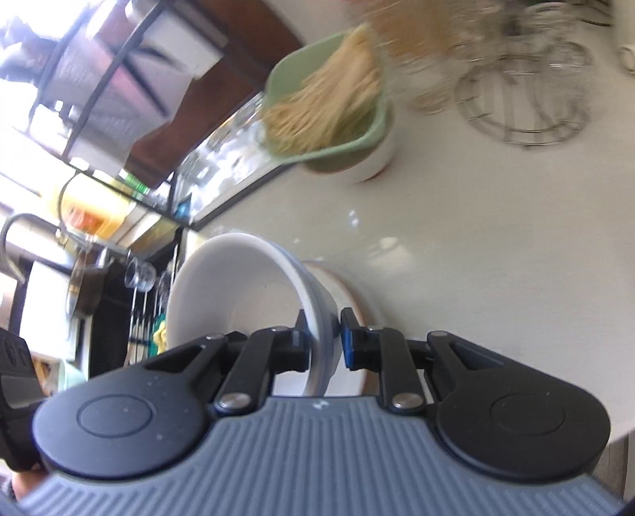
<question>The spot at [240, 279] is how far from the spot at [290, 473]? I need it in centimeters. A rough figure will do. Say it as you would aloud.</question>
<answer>fifteen centimetres</answer>
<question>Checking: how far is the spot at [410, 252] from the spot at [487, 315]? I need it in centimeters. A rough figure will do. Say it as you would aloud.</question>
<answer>ten centimetres</answer>
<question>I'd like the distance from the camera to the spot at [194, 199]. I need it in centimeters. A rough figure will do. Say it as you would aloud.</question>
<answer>fifty-three centimetres</answer>
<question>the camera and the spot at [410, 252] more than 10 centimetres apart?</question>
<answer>yep</answer>
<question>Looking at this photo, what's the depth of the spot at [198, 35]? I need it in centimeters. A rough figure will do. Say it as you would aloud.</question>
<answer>twenty-three centimetres</answer>
